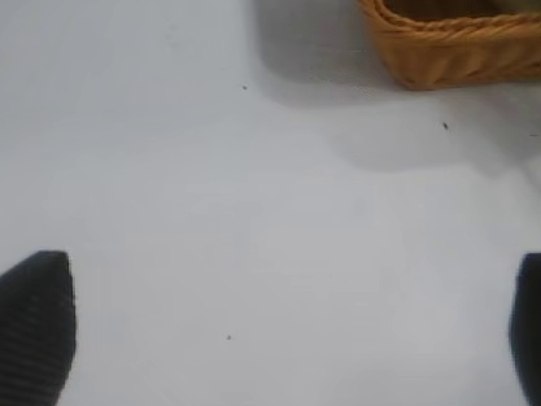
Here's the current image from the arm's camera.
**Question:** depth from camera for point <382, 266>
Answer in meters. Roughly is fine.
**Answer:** Approximately 0.37 meters.

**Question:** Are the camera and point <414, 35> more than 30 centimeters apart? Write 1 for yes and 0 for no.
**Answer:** 1

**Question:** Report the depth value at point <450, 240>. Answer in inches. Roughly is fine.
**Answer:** Approximately 15 inches.

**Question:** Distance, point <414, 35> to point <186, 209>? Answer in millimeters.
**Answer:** Approximately 162 millimeters.

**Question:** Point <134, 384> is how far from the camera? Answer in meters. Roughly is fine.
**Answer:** Approximately 0.34 meters.

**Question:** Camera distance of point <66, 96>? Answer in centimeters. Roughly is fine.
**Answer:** Approximately 44 centimeters.

